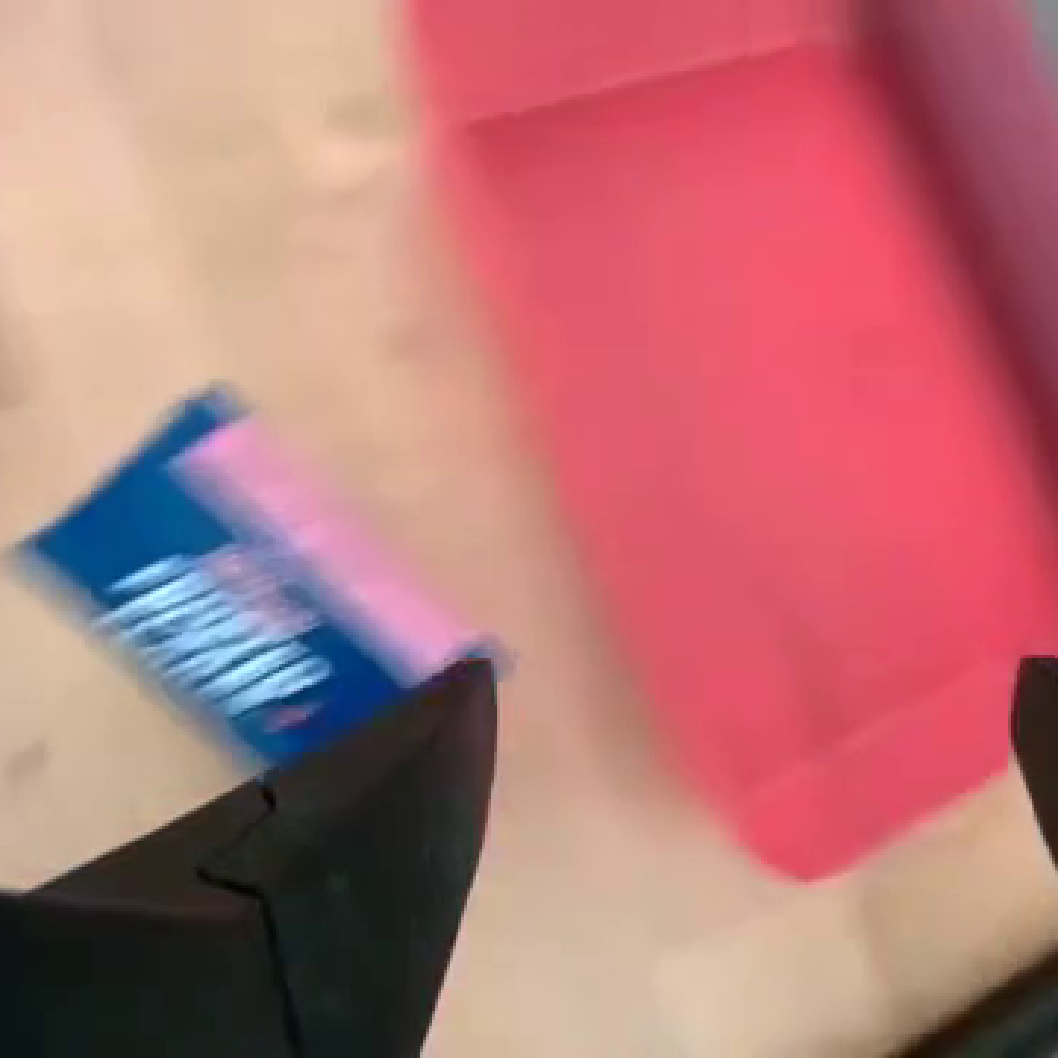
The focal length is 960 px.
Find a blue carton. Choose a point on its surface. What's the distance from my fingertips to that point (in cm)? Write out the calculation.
Where the fingertips would meet: at (751, 698), depth ≈ 10.9 cm
Blue carton: at (245, 615), depth ≈ 25.6 cm
Forward = object depth − fingertip depth = 25.6 − 10.9 = 14.7 cm
Right of the fingertips ≈ -12.2 cm
Down from the fingertips ≈ 0.3 cm
Total distance = √(forward² + right² + down²) = √(14.7² + (-12.2)² + 0.3²) = 19.1 cm
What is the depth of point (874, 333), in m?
0.335
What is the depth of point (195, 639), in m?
0.253
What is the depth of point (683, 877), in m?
0.291
